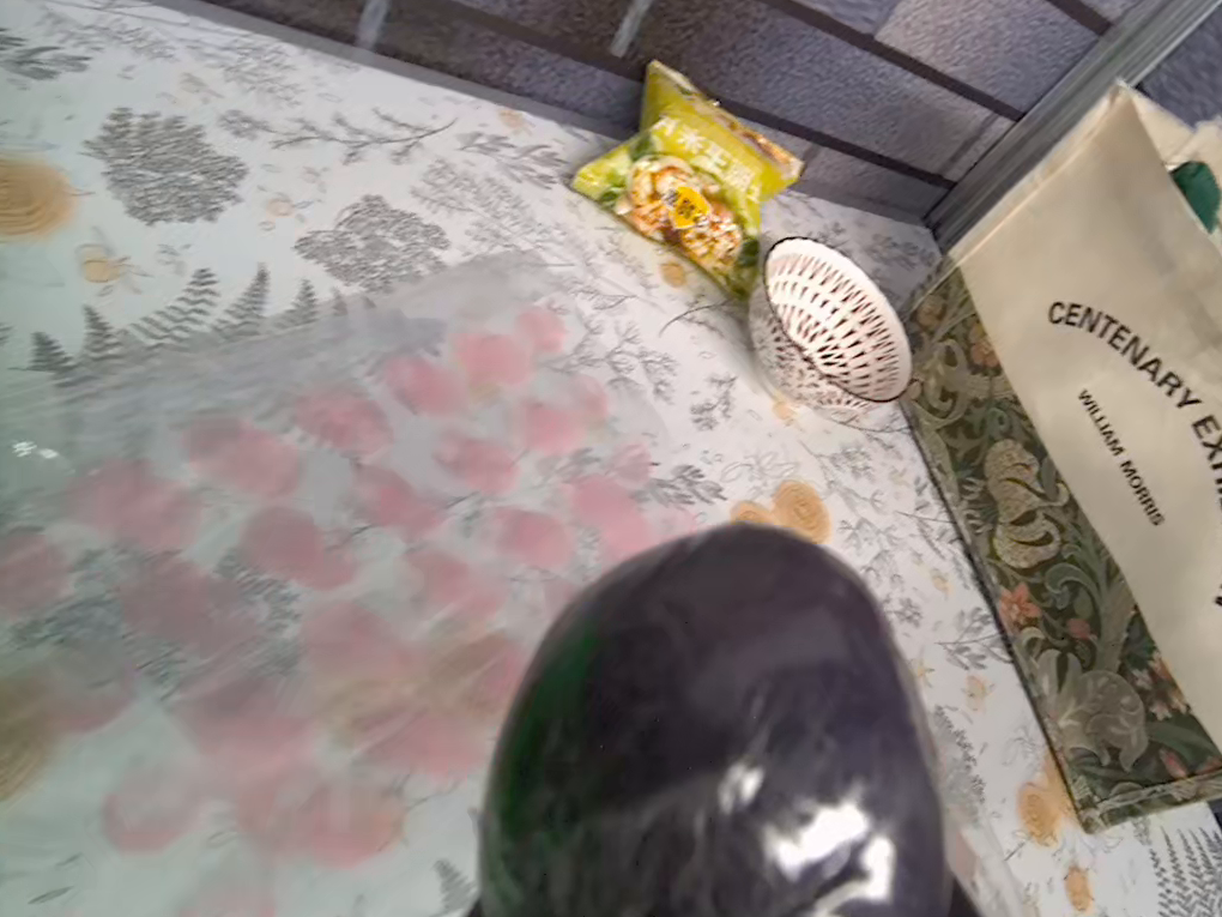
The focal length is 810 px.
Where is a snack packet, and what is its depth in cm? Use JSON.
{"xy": [685, 182], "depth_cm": 49.7}
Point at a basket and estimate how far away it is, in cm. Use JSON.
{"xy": [829, 332], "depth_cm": 53.7}
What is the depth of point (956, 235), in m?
0.78
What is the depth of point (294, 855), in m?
0.26
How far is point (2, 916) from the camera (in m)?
0.22
